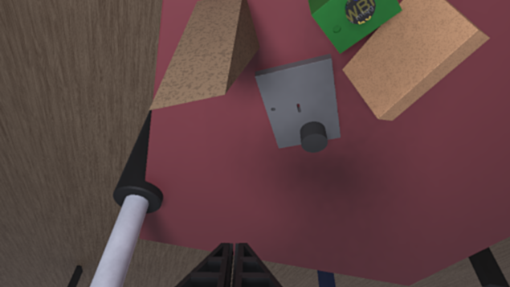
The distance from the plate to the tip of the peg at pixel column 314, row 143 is 2.6 cm.
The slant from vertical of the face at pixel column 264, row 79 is 90 degrees.
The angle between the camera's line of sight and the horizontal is 45 degrees.
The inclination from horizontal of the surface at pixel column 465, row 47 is 26 degrees.
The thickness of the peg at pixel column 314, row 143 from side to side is 3.7 cm.
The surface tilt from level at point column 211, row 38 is 90 degrees.
